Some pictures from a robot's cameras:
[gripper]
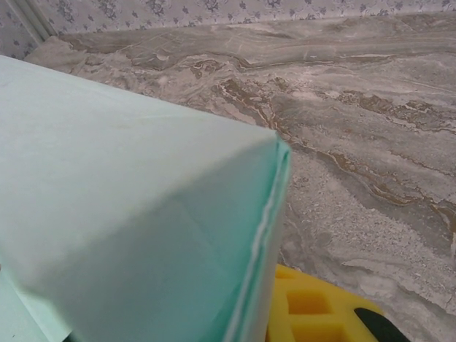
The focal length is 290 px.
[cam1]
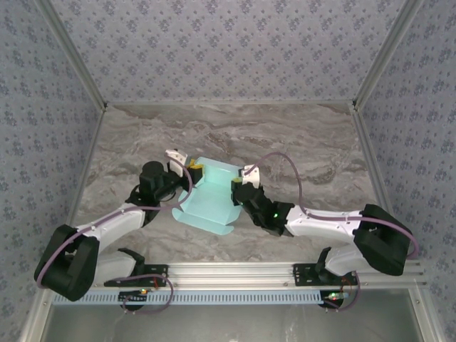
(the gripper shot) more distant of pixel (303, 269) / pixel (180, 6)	pixel (180, 6)
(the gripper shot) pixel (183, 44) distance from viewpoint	496 mm
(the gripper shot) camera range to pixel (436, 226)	225 mm
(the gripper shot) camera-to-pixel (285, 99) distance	356 mm
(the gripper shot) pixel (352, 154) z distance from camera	284 mm
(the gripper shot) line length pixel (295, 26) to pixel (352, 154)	284 mm
